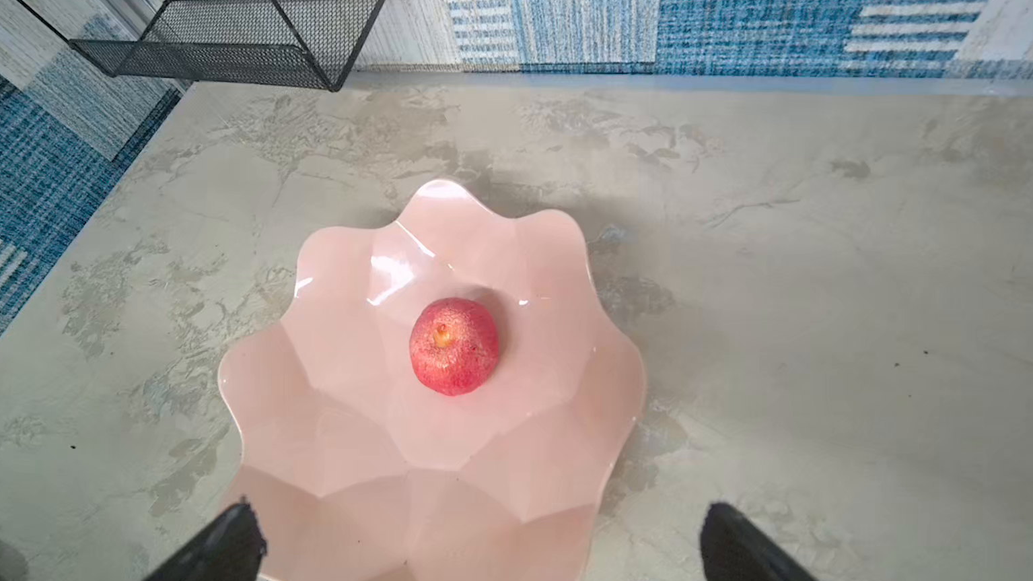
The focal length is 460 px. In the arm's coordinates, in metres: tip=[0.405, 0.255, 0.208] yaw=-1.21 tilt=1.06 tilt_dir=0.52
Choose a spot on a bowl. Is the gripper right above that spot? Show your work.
Bowl: pixel (426, 499)
Going straight down, the gripper lands at: (554, 563)
Error right in the picture ≈ -0.079 m
Error up in the picture ≈ 0.034 m
Picture right, in the arm's axes = (cos(yaw), sin(yaw)) = (cos(-1.21), sin(-1.21)) = (0.353, -0.936)
Picture up, in the arm's axes = (-sin(yaw), cos(yaw)) = (0.936, 0.353)
Move = error right × picture right + error up × picture up = -0.079 × (0.353, -0.936) + 0.034 × (0.936, 0.353) = (0.004, 0.086) m
New position = tip + move = (0.405, 0.255) + (0.004, 0.086) = (0.409, 0.341) m
Distance to move = √(0.004² + 0.086²) = 0.086 m
Lined up (within 0.02 m)? 0.086 ≥ 0.02, so no
